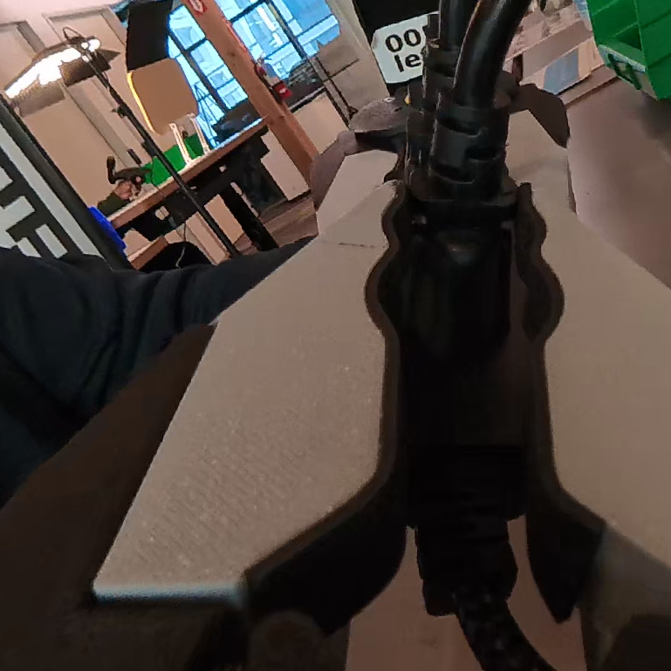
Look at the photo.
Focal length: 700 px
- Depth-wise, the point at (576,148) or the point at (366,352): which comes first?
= point at (366,352)
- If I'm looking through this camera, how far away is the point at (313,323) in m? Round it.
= 0.10
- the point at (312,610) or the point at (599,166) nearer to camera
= point at (312,610)
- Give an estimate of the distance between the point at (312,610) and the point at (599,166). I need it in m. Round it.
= 0.48
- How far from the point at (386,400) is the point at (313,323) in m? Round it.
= 0.02
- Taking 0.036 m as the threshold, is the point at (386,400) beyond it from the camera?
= Yes.
